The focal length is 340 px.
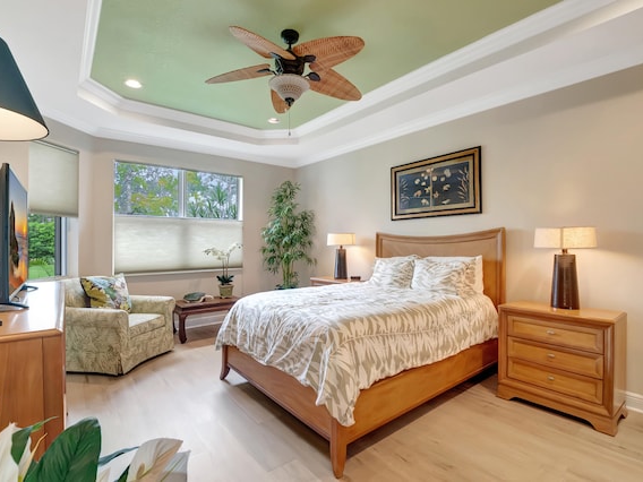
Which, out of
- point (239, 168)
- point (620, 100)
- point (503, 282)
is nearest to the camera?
point (620, 100)

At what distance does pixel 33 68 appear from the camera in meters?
2.73

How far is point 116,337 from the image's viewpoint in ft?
10.2

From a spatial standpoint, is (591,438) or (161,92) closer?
(591,438)

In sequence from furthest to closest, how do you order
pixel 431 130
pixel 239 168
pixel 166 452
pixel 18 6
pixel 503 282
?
pixel 239 168
pixel 431 130
pixel 503 282
pixel 18 6
pixel 166 452

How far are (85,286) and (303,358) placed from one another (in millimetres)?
2701

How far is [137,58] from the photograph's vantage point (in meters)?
2.91

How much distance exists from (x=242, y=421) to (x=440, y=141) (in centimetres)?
343

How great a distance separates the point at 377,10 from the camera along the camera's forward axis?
7.74 ft

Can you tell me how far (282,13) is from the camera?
2383 mm

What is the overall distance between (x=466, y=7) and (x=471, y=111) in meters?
1.40

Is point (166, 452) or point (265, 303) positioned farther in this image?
point (265, 303)

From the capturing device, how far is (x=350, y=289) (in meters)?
3.43

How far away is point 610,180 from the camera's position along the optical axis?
2.70m

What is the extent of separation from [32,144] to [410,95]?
390cm

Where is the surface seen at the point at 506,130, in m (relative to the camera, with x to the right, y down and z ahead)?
(1.82, -1.08, 3.32)

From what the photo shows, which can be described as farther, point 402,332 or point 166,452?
point 402,332

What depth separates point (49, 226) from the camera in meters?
3.86

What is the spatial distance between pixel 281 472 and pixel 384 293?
1.71 metres

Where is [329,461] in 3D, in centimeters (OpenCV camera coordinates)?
(5, 129, 199)

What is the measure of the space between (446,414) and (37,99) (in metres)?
4.62

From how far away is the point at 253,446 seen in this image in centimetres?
212

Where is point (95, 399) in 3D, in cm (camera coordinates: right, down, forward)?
(-180, 126, 267)
